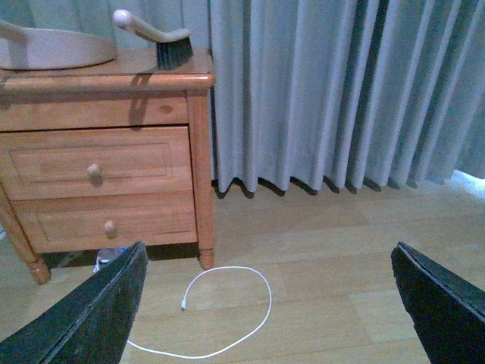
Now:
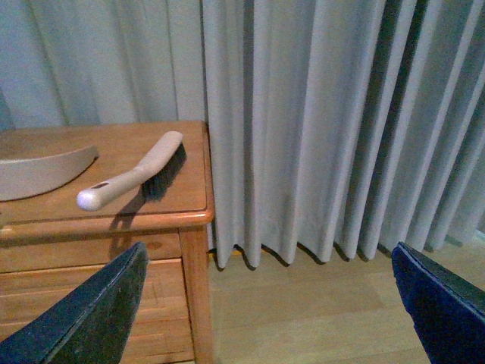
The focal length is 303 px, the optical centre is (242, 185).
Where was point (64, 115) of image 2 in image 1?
hidden
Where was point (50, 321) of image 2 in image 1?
on the gripper
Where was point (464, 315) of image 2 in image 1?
on the gripper
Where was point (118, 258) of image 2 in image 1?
on the gripper
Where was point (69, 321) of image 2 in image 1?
on the gripper
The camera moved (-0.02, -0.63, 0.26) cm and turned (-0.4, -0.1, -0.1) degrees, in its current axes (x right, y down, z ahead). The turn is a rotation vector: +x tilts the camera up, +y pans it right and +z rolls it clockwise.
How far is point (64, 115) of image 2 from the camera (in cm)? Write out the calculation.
Same point in image 1: hidden, so can't triangulate
Depth by eye ≈ 77.3 cm
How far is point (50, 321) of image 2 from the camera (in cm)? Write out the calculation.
Same point in image 1: it moves with the camera, so can't triangulate
Depth by eye ≈ 6.6 cm
